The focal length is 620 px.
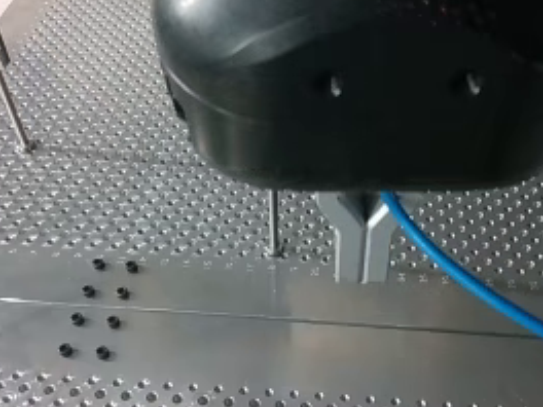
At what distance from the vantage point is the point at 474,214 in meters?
0.619

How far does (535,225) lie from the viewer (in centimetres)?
60.7

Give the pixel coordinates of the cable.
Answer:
(507, 311)

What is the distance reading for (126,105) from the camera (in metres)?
0.747

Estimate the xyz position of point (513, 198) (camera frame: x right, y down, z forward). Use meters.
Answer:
(0.250, -0.005, 0.633)

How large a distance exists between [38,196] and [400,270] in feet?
1.201

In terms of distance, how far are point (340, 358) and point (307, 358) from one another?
0.089 feet

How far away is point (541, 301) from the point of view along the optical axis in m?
0.545

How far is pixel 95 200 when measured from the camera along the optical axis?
64.1 cm

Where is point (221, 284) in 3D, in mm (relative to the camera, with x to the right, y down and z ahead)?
(-45, 73, 565)

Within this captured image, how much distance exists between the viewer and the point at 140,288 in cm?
56.3

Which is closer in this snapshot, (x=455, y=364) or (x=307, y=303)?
(x=455, y=364)

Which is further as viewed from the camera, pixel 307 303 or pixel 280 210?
pixel 280 210

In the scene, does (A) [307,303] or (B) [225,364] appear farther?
(A) [307,303]

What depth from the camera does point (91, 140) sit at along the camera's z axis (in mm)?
705

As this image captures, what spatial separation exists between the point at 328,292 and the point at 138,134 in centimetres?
29.6

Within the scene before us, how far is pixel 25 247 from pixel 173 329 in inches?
6.82

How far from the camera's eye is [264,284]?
0.564 m
